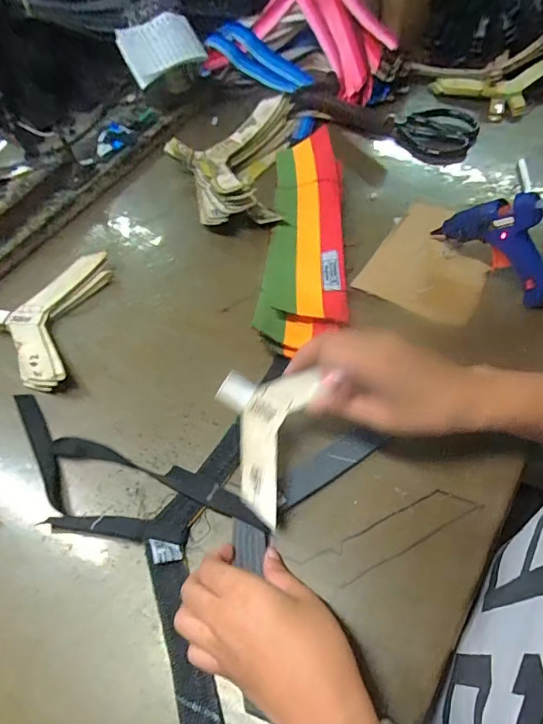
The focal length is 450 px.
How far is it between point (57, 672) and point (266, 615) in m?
0.172

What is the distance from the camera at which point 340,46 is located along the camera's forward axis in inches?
29.71

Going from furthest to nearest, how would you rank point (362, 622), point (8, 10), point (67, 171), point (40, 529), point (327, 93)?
point (8, 10), point (327, 93), point (67, 171), point (40, 529), point (362, 622)

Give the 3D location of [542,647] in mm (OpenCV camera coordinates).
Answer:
(130, 137, 188)

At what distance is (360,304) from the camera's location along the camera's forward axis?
1.576 feet

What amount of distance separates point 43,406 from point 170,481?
0.156 m

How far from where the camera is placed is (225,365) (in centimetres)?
44.8

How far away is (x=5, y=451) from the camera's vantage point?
1.351ft

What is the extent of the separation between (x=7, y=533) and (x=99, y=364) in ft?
0.577

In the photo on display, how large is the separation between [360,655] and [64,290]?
46.6 centimetres

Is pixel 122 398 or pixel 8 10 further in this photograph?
pixel 8 10

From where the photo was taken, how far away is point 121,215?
610 mm

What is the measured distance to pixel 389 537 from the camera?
1.075ft

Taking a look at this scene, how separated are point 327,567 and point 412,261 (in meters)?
0.337

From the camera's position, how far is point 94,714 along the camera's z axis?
0.280 meters

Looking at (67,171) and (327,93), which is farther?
(327,93)

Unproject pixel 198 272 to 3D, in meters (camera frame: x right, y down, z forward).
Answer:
(-0.080, -0.096, 0.536)

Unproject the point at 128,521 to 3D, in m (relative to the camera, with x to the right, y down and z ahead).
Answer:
(-0.114, 0.129, 0.355)

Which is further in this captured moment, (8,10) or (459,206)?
(8,10)

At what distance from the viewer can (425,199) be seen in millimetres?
572

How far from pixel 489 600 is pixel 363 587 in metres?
0.089

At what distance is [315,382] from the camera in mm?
335

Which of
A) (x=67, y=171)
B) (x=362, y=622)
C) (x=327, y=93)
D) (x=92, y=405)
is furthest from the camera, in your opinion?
(x=327, y=93)
